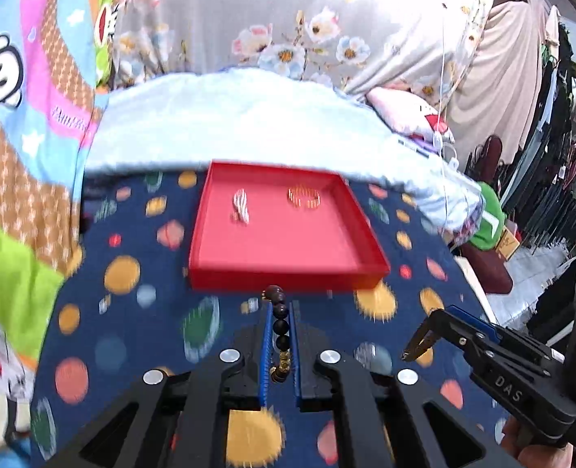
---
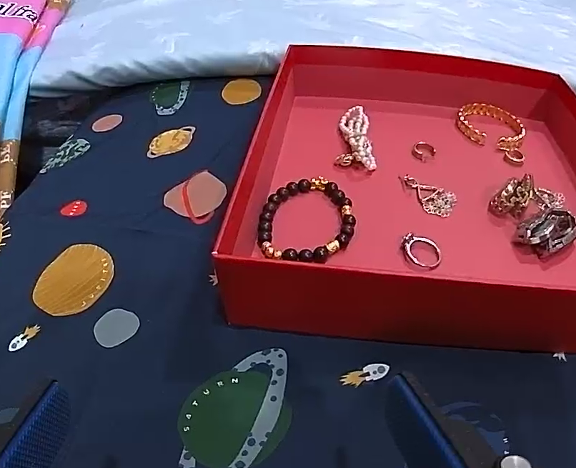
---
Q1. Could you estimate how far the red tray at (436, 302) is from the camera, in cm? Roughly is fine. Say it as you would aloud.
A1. seventeen centimetres

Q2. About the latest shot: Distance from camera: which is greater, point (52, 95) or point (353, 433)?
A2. point (52, 95)

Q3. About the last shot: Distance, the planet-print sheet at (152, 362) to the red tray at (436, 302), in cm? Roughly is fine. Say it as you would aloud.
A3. thirteen centimetres

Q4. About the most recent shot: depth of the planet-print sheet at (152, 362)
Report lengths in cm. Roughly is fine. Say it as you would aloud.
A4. nineteen centimetres

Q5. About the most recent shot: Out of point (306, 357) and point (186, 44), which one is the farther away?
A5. point (186, 44)

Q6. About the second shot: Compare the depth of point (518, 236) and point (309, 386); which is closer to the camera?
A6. point (309, 386)

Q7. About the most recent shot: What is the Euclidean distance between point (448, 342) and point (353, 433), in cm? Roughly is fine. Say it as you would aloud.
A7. six centimetres

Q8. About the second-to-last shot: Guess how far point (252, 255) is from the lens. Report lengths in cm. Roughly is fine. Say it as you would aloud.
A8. thirty-three centimetres

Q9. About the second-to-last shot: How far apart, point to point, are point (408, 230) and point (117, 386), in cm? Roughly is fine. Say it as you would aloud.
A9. fifty-three centimetres

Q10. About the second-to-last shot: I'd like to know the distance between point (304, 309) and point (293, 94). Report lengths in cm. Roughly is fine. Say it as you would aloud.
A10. ninety-six centimetres

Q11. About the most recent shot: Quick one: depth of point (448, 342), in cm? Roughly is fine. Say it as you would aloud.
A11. nineteen centimetres

